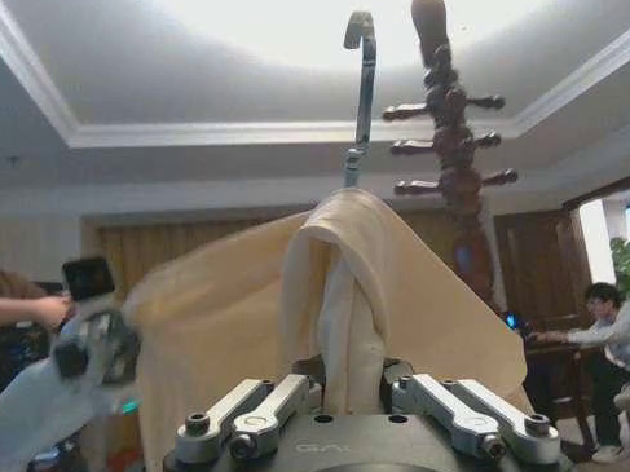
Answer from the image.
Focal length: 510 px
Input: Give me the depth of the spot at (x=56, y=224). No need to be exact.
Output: 169 in
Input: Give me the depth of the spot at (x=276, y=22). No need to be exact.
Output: 100 in
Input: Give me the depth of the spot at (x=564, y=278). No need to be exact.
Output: 193 in
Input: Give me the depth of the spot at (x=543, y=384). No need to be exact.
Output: 142 in
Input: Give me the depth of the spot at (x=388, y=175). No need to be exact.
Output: 191 in
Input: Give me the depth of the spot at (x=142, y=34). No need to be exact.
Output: 100 in
